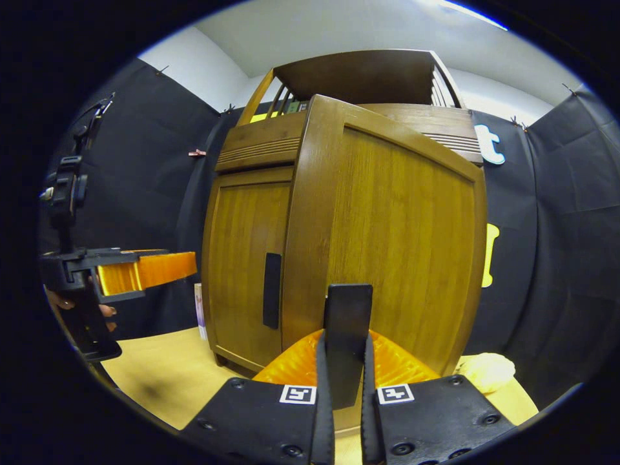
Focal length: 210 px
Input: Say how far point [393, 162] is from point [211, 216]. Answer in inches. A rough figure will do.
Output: roughly 16in
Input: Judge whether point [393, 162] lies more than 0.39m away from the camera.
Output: nope
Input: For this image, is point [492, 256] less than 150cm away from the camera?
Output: yep
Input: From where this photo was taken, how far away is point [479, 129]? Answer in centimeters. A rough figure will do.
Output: roughly 67cm
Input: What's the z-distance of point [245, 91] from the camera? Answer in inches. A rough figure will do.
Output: roughly 53in
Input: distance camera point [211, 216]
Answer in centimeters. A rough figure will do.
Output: roughly 44cm
